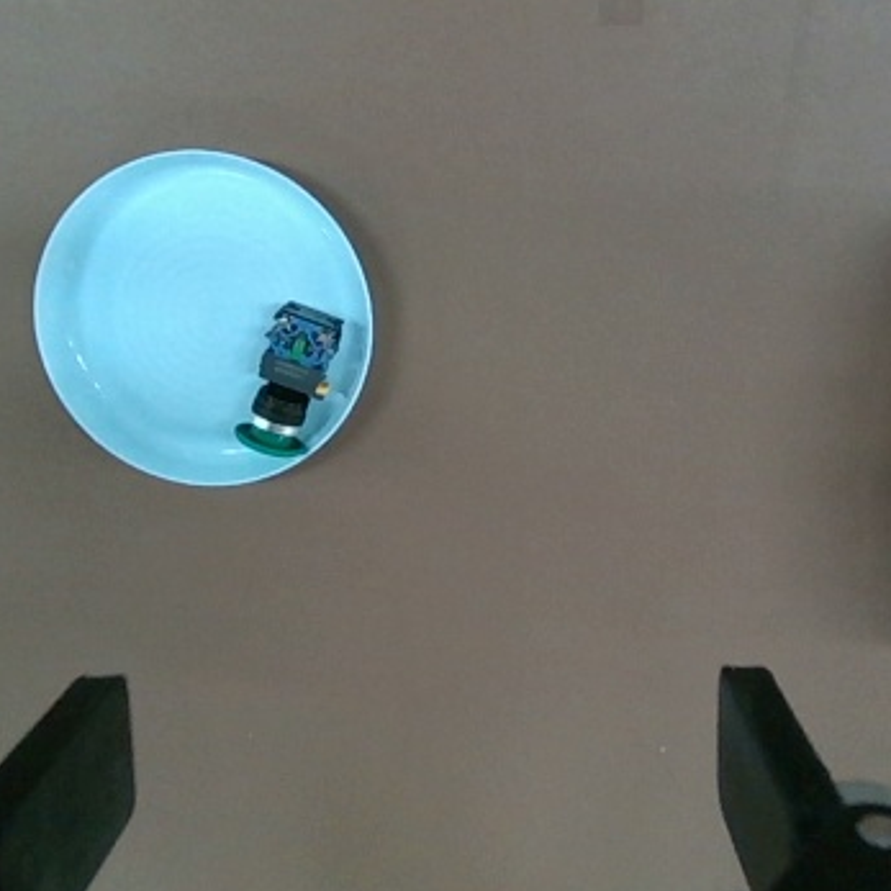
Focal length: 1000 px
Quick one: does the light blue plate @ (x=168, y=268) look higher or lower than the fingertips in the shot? Higher
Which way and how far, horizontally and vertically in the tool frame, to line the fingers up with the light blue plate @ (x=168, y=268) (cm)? 16.8 centimetres left, 5.2 centimetres up
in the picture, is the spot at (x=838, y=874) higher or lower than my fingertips Lower
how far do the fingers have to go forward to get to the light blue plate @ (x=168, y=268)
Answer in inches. Roughly 15.1 inches
